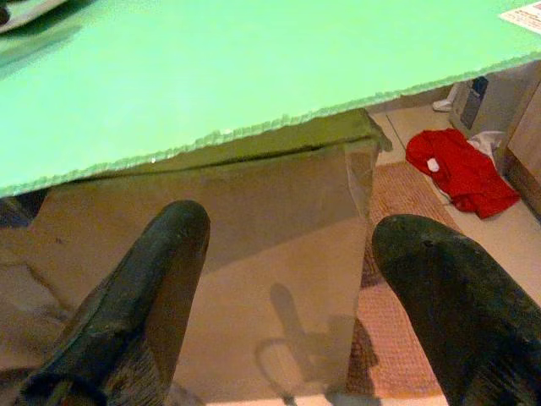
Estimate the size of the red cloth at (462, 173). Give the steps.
Real span ≈ 28.8 cm
Edges: (421, 133), (502, 211)
Apparent span = √((502 − 421)² + (211 − 133)²) = 112 px
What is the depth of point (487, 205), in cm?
74.7
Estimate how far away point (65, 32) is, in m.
0.200
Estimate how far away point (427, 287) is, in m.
0.079
